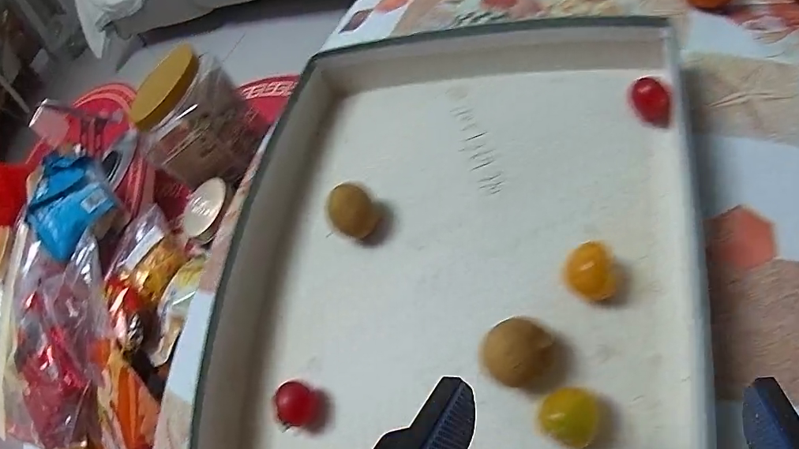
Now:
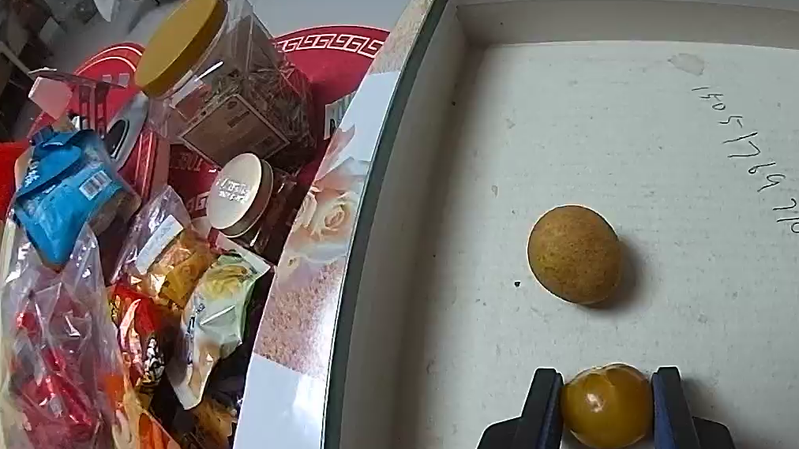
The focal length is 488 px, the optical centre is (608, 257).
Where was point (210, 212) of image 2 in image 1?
[184, 225]
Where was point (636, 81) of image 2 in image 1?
[421, 109]
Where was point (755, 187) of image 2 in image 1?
[472, 167]
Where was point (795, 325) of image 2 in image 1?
[479, 251]
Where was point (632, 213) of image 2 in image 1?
[397, 189]
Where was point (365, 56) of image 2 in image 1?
hidden
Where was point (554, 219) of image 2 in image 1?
[337, 189]
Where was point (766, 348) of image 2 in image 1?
[457, 265]
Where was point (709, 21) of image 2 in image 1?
[472, 62]
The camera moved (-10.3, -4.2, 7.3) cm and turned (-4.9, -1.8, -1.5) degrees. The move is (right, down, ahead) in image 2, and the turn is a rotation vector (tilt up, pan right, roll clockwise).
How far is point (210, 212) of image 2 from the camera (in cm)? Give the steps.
In image 1: (184, 225)
Lens distortion: too large to triangulate
Depth by eye ≈ 30.9 cm
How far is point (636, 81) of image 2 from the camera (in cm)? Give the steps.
In image 1: (421, 109)
Lens distortion: too large to triangulate
Depth by eye ≈ 16.7 cm
